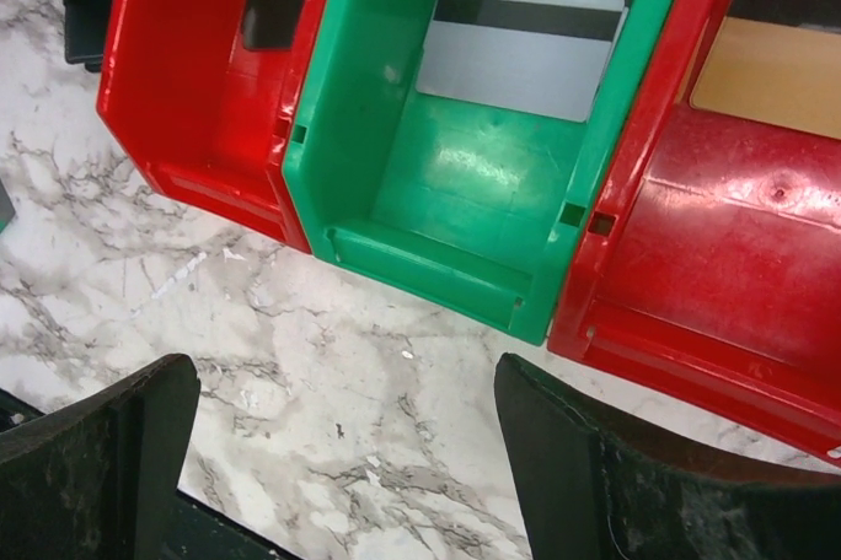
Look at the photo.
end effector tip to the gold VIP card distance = 0.21 m.
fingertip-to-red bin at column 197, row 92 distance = 0.23 m.
